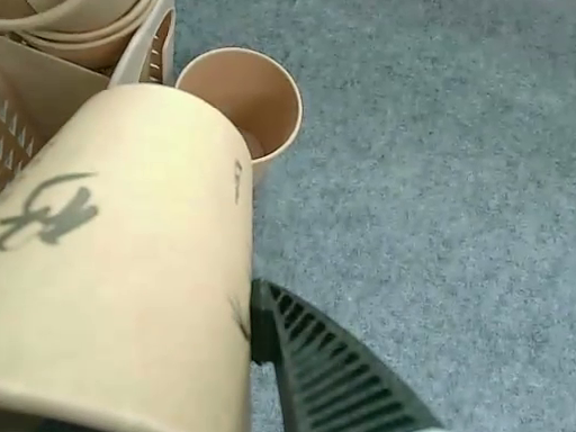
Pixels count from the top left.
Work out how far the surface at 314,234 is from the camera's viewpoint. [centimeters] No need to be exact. 37
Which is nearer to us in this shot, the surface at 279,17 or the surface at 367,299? surface at 367,299
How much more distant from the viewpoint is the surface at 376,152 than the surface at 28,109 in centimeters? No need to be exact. 12
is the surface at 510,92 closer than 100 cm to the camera yep
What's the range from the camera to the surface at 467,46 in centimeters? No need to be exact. 45
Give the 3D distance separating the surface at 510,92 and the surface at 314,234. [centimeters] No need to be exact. 23
